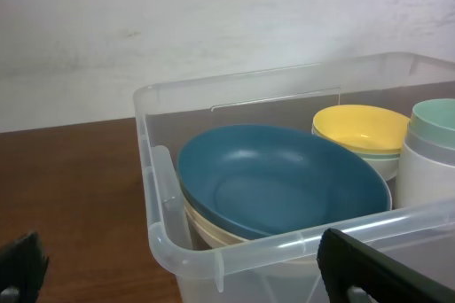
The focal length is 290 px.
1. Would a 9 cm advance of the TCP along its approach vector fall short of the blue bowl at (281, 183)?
Yes
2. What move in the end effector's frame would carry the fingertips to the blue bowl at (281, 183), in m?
right 0.115, down 0.121, forward 0.216
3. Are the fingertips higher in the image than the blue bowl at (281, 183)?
No
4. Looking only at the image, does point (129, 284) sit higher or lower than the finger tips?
Lower
